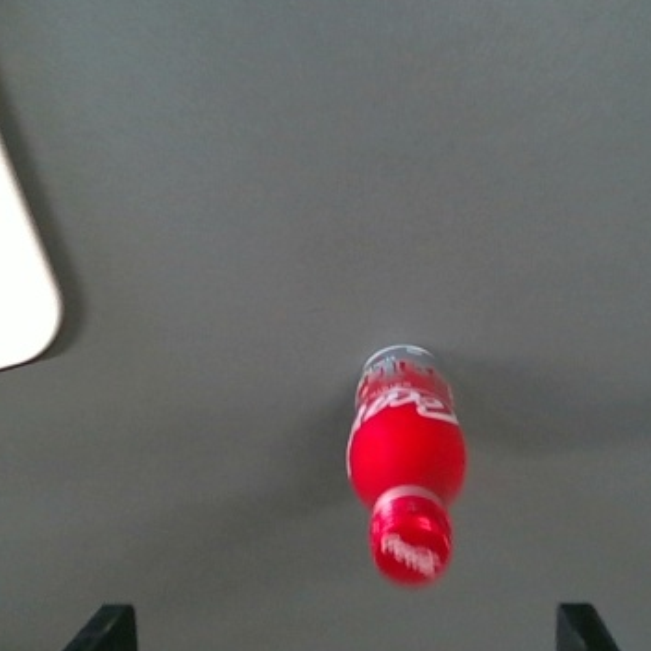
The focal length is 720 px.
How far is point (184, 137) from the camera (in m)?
0.37
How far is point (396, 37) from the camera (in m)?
0.36
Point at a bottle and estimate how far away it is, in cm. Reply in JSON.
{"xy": [405, 450], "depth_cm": 25.6}
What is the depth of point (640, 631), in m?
0.44
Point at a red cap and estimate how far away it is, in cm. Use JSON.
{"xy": [409, 520], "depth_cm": 21.7}
